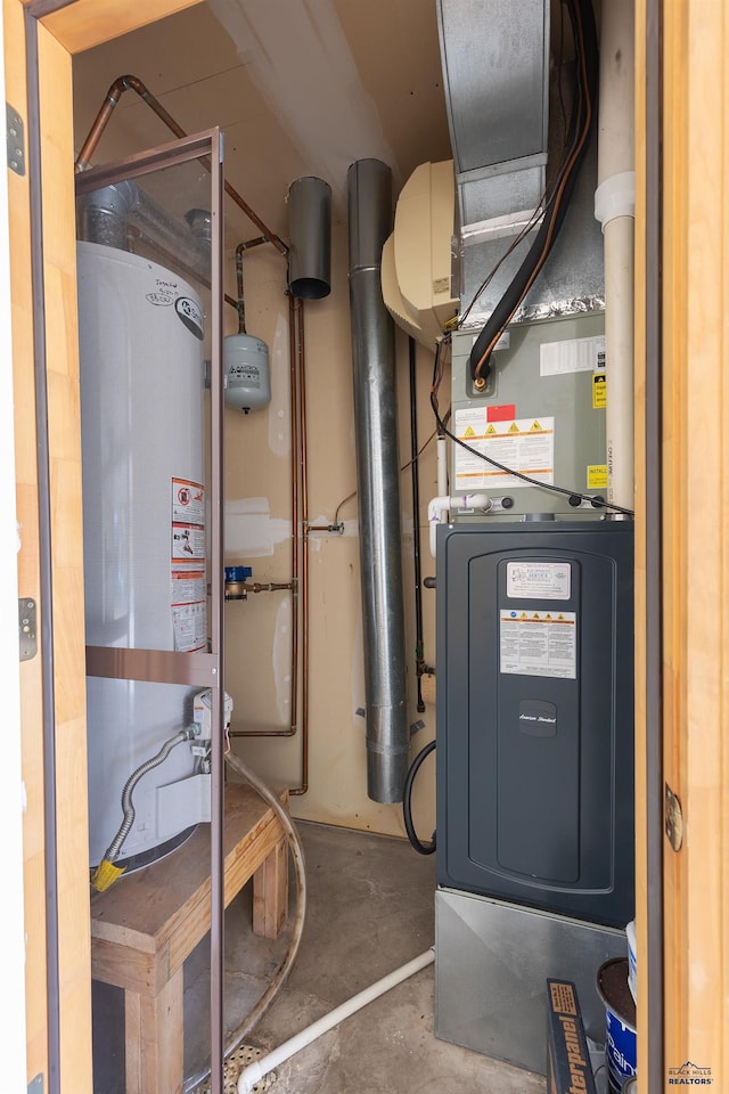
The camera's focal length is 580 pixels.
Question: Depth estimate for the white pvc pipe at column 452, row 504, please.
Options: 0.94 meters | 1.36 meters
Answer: 1.36 meters

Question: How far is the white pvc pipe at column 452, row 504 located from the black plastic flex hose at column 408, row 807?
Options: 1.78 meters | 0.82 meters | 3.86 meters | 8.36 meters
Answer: 0.82 meters

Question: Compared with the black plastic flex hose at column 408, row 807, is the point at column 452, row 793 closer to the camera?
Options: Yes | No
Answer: Yes

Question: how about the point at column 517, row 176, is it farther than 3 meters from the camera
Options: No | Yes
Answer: No

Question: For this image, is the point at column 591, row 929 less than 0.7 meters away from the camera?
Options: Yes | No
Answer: No

